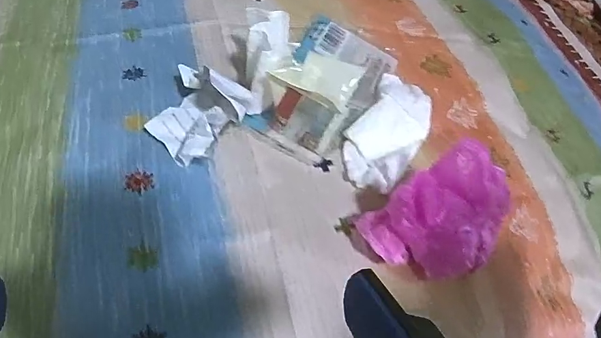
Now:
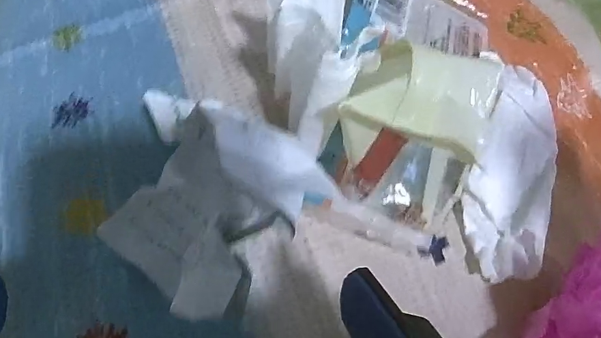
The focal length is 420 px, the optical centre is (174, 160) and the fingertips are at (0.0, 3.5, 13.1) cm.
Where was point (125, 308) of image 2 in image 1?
[153, 163]
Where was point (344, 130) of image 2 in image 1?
[270, 87]
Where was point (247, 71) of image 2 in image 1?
[234, 66]
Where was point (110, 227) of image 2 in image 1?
[150, 124]
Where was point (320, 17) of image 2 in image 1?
[267, 36]
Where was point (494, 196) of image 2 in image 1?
[365, 144]
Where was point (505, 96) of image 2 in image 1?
[388, 96]
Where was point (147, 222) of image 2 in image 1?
[170, 123]
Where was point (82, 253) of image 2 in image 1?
[133, 138]
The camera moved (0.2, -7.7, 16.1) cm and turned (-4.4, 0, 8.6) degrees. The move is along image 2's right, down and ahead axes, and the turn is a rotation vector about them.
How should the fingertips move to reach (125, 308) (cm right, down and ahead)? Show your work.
Same point in image 1: (153, 163)
Lens distortion: small
Corrected for the turn = (153, 163) rotated by (4.4, 0, -8.6) degrees = (151, 134)
Disparity in y = 134 - 308 = -174 px
Pixels from centre = 134 - 160 = -26 px
Depth = (focal length · move down - pixels from centre · move ahead) / disparity = (420 · (-7.7) - (-26) · 16.1) / (-174) = (-3234 - (-418.6)) / (-174) = -2815.4 / (-174) = 16.2 cm
Right of the camera ≈ -2.0 cm
Down from the camera ≈ 6.0 cm
Offset = (right, down, depth) - fingertips = (-2.0, 6.0, 16.2) - (0.0, 3.5, 13.1) = (-2.0, 2.5, 3.1) cm
Between the fingers? no
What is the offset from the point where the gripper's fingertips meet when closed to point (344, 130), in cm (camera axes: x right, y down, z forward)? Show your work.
Same point in image 1: (270, 87)
Lens distortion: small
Corrected for the turn = (270, 87) rotated by (4.4, 0, -8.6) degrees = (257, 39)
Disparity in y = 39 - 130 = -91 px
Pixels from centre = 39 - 160 = -121 px
Depth = (focal length · move down - pixels from centre · move ahead) / disparity = (420 · (-7.7) - (-121) · 16.1) / (-91) = (-3234 - (-1948.1)) / (-91) = -1285.9 / (-91) = 14.1 cm
Right of the camera ≈ 6.1 cm
Down from the camera ≈ -1.1 cm
Offset = (right, down, depth) - fingertips = (6.1, -1.1, 14.1) - (0.0, 3.5, 13.1) = (6.1, -4.6, 1.0) cm
Between the fingers? no
